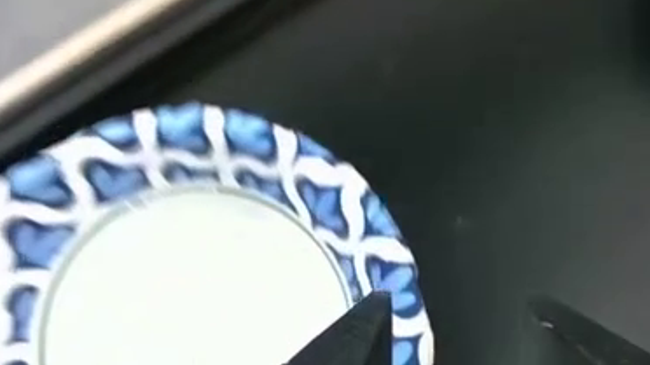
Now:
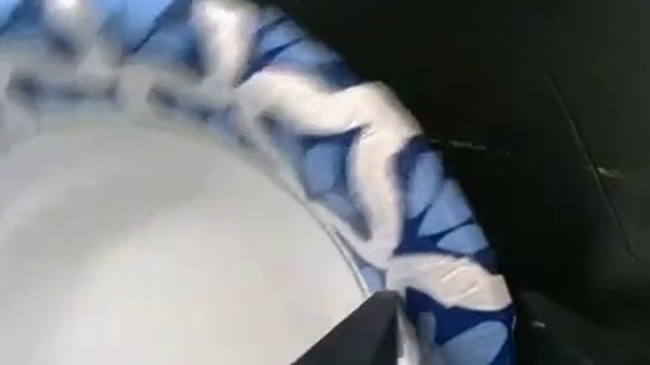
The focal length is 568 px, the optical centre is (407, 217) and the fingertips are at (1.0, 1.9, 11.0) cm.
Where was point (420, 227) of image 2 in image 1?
[375, 226]
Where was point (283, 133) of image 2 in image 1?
[307, 189]
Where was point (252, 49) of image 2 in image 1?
[301, 145]
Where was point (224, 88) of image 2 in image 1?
[285, 161]
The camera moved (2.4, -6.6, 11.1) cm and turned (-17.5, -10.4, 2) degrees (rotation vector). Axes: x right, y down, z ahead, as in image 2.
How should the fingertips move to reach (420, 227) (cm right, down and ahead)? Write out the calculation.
Same point in image 1: (375, 226)
Lens distortion: small
With the camera's turn undone = (375, 226) rotated by (17.5, 10.4, -2) degrees = (477, 46)
Shift in y = 46 − 227 = -181 px
Pixels from centre = 46 − 217 = -171 px
Depth = (focal length × move down − pixels from centre × move ahead) ÷ shift = (568 × (-6.6) − (-171) × 11.1) ÷ (-181) = (-3748.8 − (-1898.1)) ÷ (-181) = -1850.7 ÷ (-181) = 10.2 cm
Right of the camera = (x − centre x) × depth ÷ focal length = (420 − 407) × 10.2 ÷ 568 = 0.2 cm
Down from the camera = (y − centre y) × depth ÷ focal length = (227 − 217) × 10.2 ÷ 568 = 0.2 cm
Offset = (right, down, depth) − fingertips = (0.2, 0.2, 10.2) − (1.0, 1.9, 11.0) = (-0.8, -1.7, -0.8) cm
Between the fingers? no
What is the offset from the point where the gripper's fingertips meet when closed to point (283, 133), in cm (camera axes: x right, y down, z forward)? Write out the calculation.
Same point in image 1: (307, 189)
Lens distortion: small
With the camera's turn undone = (307, 189) rotated by (17.5, 10.4, -2) degrees = (405, 10)
Shift in y = 10 − 133 = -123 px
Pixels from centre = 10 − 217 = -207 px
Depth = (focal length × move down − pixels from centre × move ahead) ÷ shift = (568 × (-6.6) − (-207) × 11.1) ÷ (-123) = (-3748.8 − (-2297.7)) ÷ (-123) = -1451.1 ÷ (-123) = 11.8 cm
Right of the camera = (x − centre x) × depth ÷ focal length = (283 − 407) × 11.8 ÷ 568 = -2.6 cm
Down from the camera = (y − centre y) × depth ÷ focal length = (133 − 217) × 11.8 ÷ 568 = -1.7 cm
Offset = (right, down, depth) − fingertips = (-2.6, -1.7, 11.8) − (1.0, 1.9, 11.0) = (-3.6, -3.6, 0.8) cm
Between the fingers? no
